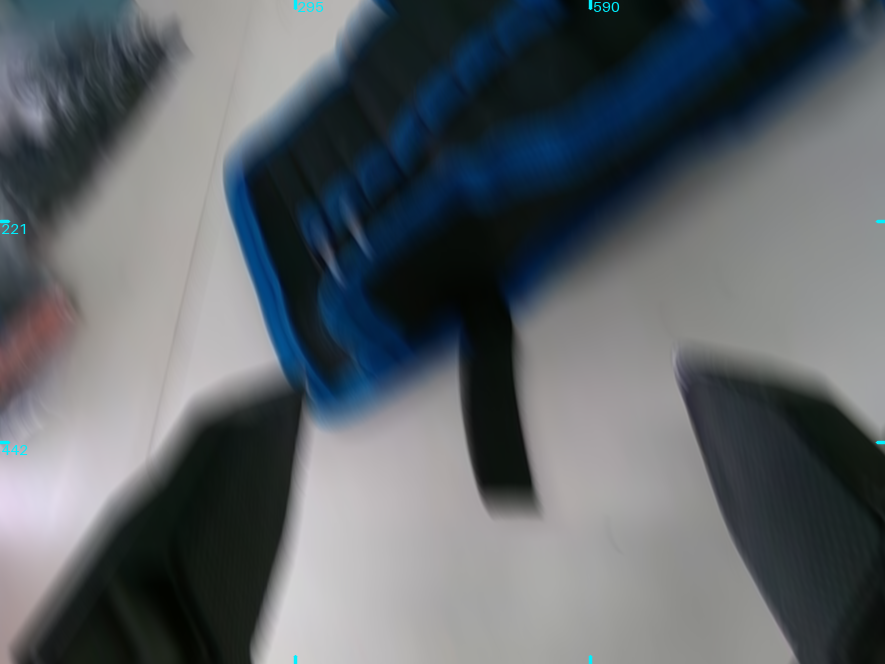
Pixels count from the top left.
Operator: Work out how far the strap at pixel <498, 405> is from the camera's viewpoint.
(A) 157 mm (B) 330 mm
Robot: (A) 157 mm
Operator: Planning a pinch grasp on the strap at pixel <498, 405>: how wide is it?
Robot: 16 mm
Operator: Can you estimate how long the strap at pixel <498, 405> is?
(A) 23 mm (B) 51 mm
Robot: (B) 51 mm
